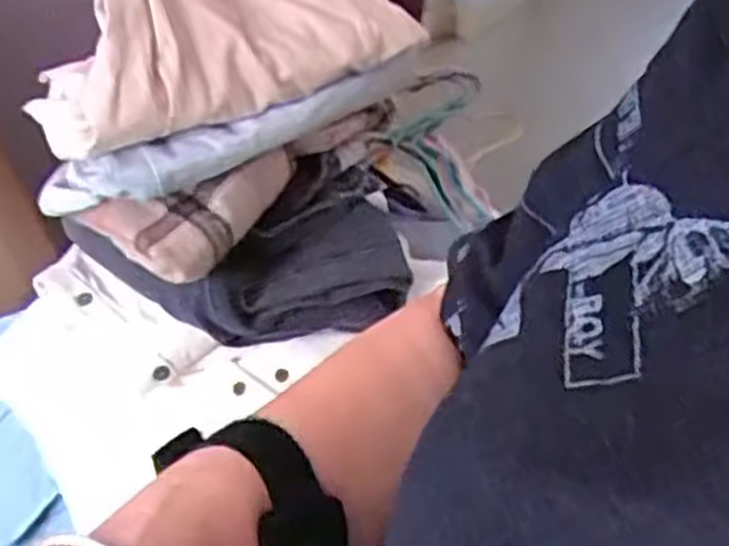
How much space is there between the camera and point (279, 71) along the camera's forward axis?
60.1 cm

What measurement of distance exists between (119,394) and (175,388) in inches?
1.68

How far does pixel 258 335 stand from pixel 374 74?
206mm

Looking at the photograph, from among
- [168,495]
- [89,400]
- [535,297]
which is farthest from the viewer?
[89,400]

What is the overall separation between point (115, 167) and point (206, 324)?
0.449 feet

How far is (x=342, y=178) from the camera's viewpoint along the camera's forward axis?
714 millimetres

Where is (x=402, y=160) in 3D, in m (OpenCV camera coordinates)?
(0.038, -0.113, 0.912)

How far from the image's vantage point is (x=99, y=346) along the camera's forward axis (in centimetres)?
68.1

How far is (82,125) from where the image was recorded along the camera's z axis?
585 millimetres

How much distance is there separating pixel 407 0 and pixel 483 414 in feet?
8.34

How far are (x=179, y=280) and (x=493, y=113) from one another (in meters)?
0.47

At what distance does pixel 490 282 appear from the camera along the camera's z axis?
0.32m

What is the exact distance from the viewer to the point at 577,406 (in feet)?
0.63

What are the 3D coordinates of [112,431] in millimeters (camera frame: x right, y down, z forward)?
(-195, 122, 679)

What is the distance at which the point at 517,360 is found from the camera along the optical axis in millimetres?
213

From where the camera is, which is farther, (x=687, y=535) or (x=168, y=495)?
(x=168, y=495)

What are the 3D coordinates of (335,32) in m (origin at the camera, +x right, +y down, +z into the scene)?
(-0.020, -0.163, 0.620)

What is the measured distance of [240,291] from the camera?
25.85 inches

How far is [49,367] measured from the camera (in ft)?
2.31

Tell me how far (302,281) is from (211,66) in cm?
16.9

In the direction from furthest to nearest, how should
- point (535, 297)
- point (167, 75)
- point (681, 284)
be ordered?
point (167, 75)
point (535, 297)
point (681, 284)

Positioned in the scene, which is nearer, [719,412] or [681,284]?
[719,412]

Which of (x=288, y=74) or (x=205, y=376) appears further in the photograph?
(x=205, y=376)
